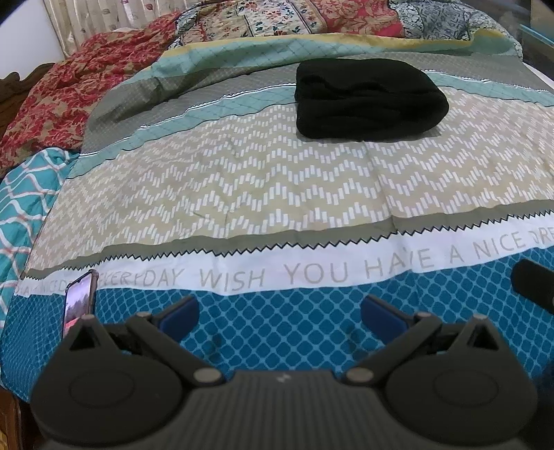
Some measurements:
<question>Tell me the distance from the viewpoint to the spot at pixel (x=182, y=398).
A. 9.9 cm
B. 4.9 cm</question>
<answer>B. 4.9 cm</answer>
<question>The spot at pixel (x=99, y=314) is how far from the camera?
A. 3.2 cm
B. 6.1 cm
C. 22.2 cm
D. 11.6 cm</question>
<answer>C. 22.2 cm</answer>
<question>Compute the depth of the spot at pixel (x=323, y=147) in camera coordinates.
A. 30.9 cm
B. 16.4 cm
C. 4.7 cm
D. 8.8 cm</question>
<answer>A. 30.9 cm</answer>
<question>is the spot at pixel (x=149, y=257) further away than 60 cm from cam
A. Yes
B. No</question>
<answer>B. No</answer>
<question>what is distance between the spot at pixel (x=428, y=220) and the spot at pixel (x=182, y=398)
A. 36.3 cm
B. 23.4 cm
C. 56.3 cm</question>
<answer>B. 23.4 cm</answer>
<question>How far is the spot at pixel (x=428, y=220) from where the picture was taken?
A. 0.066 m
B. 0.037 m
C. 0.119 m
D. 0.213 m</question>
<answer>D. 0.213 m</answer>
